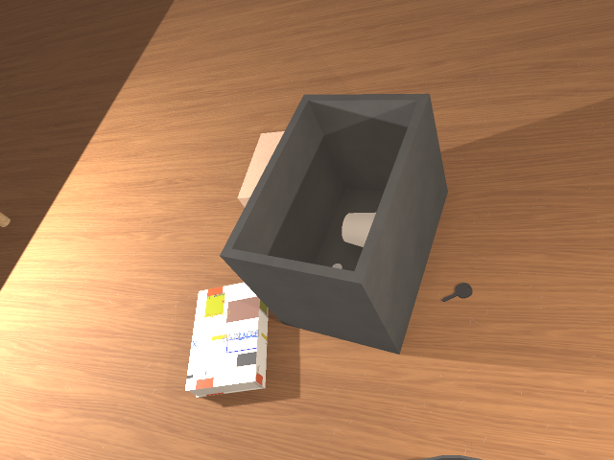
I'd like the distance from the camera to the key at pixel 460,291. 71.5 centimeters from the camera.
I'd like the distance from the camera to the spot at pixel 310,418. 68.9 centimeters from the camera.
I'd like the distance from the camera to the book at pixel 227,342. 76.7 centimeters from the camera.
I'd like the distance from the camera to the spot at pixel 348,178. 88.3 centimeters from the camera.
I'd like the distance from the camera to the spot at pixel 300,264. 57.3 centimeters from the camera.
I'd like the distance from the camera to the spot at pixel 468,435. 60.8 centimeters from the camera.
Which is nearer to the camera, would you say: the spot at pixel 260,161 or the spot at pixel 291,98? The spot at pixel 260,161 is in front.
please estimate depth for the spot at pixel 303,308 About 68.0 centimeters.
